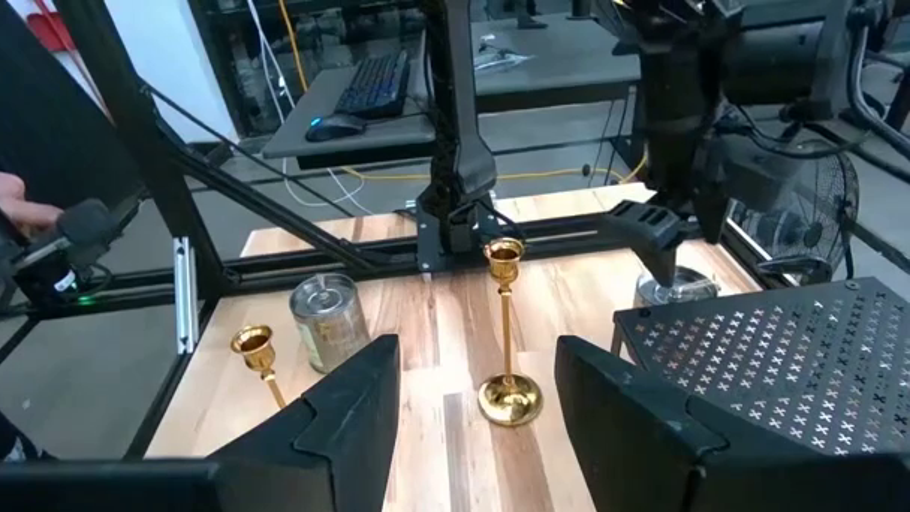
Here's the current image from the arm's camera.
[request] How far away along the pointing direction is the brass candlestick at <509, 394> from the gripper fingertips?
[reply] 329 millimeters in the pointing direction.
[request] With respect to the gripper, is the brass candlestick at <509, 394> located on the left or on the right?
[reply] Right, that's it.
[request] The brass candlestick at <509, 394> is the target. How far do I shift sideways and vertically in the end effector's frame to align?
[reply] Move the gripper 60 millimeters right and 242 millimeters down.
